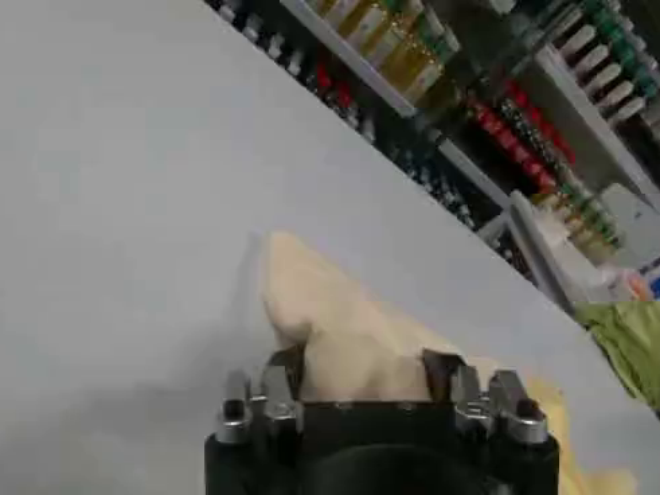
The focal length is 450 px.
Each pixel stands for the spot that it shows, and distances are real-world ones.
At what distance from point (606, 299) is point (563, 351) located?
1.437ft

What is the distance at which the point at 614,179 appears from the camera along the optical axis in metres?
1.785

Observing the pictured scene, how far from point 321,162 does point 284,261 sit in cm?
16.7

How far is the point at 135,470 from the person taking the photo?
144 mm

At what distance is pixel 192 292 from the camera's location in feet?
0.683

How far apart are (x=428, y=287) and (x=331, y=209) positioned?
0.386 feet

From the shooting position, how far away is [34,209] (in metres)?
0.179

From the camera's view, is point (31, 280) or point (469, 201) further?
point (469, 201)

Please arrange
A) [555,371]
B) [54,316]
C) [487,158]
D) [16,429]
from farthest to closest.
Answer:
1. [487,158]
2. [555,371]
3. [54,316]
4. [16,429]

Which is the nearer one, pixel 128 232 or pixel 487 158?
pixel 128 232

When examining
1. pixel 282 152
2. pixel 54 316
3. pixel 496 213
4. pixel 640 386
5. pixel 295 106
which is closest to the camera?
pixel 54 316

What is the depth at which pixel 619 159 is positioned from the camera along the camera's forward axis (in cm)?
140.5

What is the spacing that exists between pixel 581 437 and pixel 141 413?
1.457ft

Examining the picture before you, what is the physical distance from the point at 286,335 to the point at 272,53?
3.705 ft

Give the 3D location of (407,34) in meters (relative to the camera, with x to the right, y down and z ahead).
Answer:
(0.207, -0.564, 1.174)

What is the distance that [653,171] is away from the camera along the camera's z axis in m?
1.473

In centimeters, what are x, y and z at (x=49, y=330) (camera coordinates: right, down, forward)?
(-9.7, 2.8, 15.3)

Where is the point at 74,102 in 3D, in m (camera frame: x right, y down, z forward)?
(-0.132, -0.074, 0.231)

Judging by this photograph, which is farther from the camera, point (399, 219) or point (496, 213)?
point (496, 213)

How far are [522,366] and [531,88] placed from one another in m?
1.363

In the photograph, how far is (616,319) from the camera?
83.9 cm

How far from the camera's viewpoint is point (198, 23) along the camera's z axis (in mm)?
403

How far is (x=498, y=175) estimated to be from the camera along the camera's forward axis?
1.442 m
